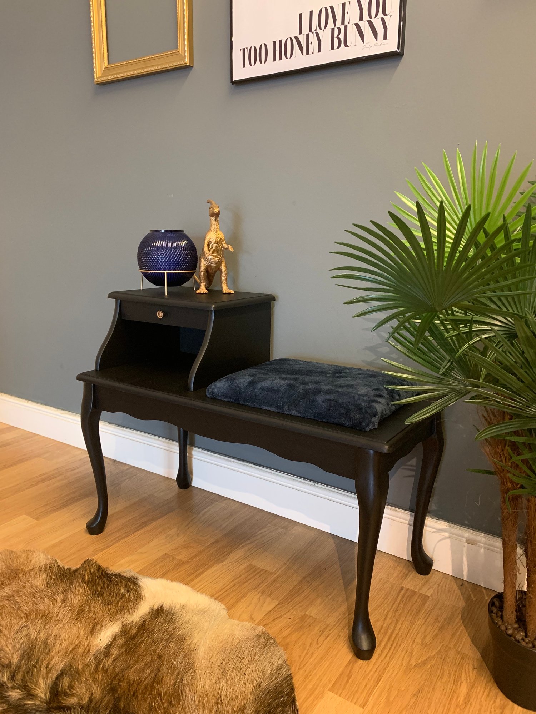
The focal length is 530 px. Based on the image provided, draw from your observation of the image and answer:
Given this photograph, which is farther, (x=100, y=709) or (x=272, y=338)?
(x=272, y=338)

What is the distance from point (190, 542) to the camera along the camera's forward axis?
1.84 meters

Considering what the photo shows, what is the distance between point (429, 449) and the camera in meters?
1.55

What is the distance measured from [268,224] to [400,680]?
1422 millimetres

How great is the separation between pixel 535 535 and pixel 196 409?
0.91 meters

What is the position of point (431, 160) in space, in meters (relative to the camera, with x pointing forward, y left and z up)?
(1.55, -0.48, 0.57)

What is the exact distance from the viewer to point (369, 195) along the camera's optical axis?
5.45 feet

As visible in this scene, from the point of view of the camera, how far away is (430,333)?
1231 millimetres

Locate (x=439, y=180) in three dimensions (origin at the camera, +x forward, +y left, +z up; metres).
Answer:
(1.56, -0.51, 0.52)

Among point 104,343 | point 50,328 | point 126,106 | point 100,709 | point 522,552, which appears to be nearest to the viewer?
point 100,709

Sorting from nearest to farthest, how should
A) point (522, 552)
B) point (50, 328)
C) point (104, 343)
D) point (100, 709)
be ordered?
point (100, 709)
point (522, 552)
point (104, 343)
point (50, 328)

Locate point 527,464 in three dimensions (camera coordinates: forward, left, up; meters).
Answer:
(1.16, -0.57, -0.23)

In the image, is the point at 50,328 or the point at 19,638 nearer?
the point at 19,638

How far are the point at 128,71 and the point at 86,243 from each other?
0.74 m

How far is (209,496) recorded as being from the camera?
2.16m

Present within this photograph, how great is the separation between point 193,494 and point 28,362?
4.09ft

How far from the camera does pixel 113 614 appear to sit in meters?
1.42

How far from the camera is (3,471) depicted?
237 centimetres

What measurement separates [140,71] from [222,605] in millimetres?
1917

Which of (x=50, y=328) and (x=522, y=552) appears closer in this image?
(x=522, y=552)

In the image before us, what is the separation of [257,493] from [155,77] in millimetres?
1660

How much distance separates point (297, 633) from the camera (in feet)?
4.66

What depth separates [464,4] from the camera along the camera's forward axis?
4.69 ft
